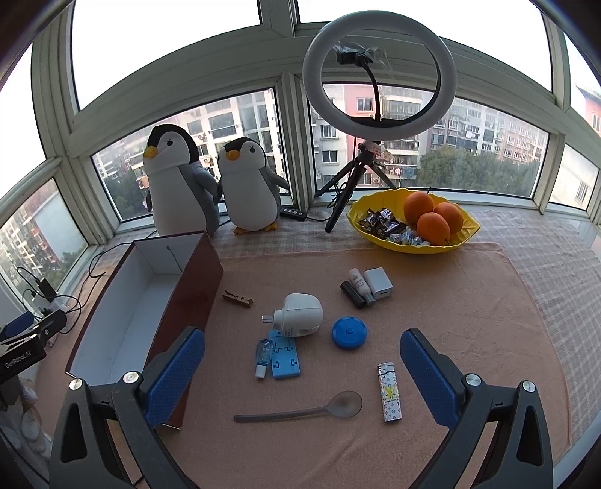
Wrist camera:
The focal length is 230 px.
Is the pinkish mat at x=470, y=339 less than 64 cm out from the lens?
yes
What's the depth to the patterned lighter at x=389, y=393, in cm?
24.1 cm
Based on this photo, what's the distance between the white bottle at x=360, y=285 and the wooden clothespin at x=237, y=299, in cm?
20.3 cm
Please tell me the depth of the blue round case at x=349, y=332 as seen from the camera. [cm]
31.1 cm
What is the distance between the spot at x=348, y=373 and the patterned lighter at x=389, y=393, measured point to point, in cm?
6.3 cm
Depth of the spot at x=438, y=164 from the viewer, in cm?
52.5 cm
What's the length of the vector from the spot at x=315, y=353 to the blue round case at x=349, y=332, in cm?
5.7 cm
